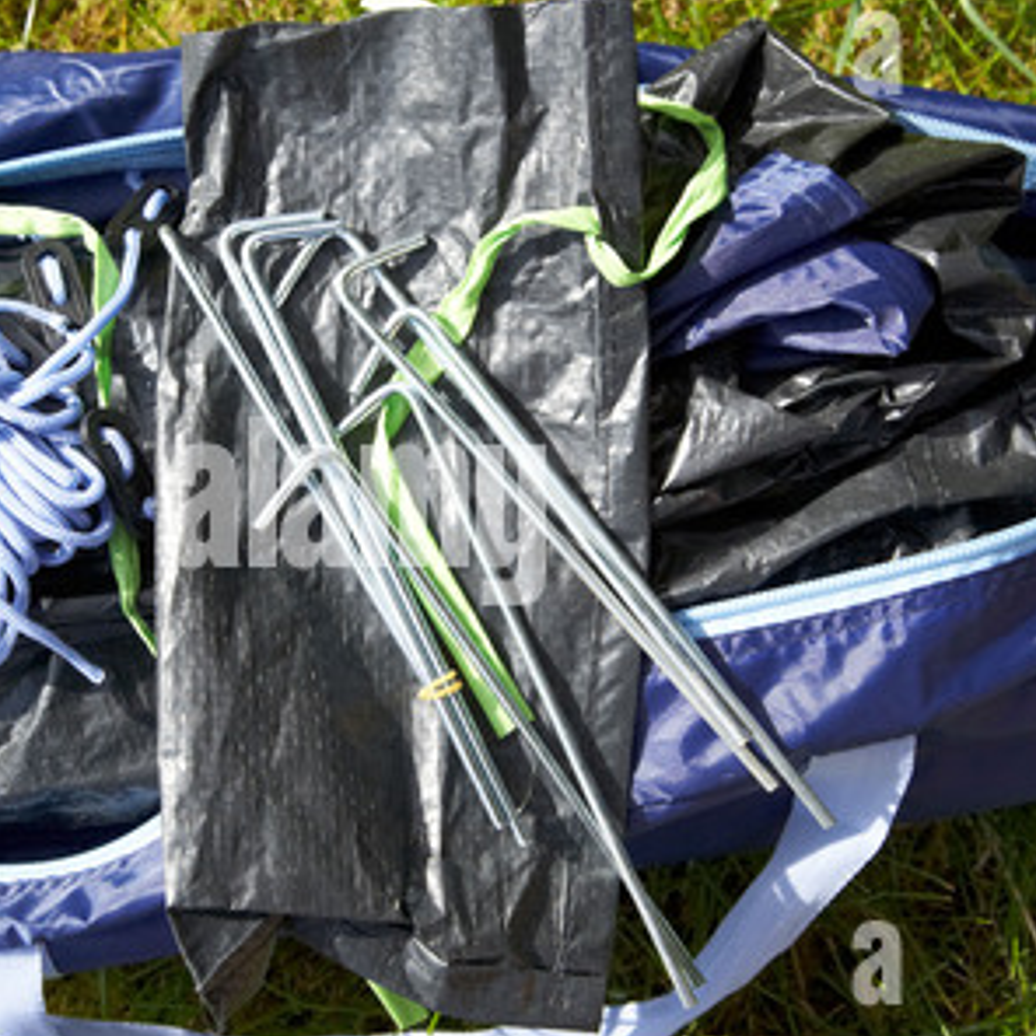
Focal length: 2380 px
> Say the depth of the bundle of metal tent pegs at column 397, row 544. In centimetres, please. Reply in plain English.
The depth of the bundle of metal tent pegs at column 397, row 544 is 60.2 cm.
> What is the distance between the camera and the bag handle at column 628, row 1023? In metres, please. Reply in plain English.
The estimated depth of the bag handle at column 628, row 1023 from the camera is 0.663 m.
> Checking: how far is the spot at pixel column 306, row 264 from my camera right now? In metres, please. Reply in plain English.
The spot at pixel column 306, row 264 is at a depth of 0.613 m.
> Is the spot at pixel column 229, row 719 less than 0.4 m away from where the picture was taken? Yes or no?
no
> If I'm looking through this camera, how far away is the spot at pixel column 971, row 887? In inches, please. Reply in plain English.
The distance from the camera to the spot at pixel column 971, row 887 is 30.4 in.
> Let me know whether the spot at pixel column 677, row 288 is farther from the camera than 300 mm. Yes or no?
yes
